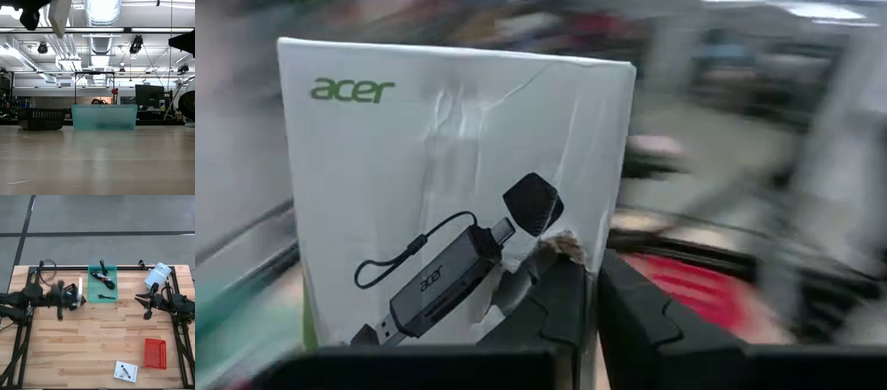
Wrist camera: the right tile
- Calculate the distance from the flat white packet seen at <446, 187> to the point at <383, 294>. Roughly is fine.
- 4 centimetres
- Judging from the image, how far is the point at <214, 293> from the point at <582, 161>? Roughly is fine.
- 54 centimetres
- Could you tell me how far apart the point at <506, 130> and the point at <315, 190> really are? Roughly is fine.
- 6 centimetres
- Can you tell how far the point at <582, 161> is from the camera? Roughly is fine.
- 9 centimetres
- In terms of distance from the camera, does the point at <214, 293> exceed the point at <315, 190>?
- yep
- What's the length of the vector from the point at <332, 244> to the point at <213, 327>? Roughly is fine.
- 47 centimetres
